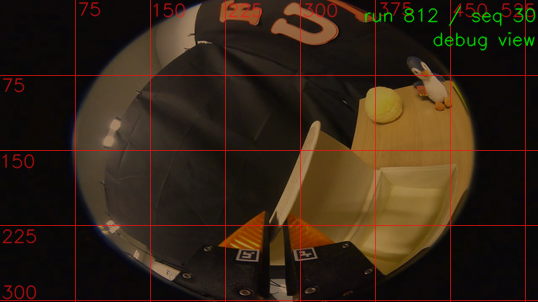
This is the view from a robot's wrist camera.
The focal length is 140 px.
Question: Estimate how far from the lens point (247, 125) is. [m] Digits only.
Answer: 0.783

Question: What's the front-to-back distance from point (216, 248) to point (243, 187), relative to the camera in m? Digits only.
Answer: 0.703

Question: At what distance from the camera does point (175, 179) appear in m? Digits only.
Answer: 0.626

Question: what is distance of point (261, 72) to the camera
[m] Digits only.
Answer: 0.786

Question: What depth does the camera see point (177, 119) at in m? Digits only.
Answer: 0.644

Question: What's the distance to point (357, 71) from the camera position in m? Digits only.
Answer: 0.539

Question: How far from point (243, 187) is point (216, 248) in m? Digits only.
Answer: 0.730

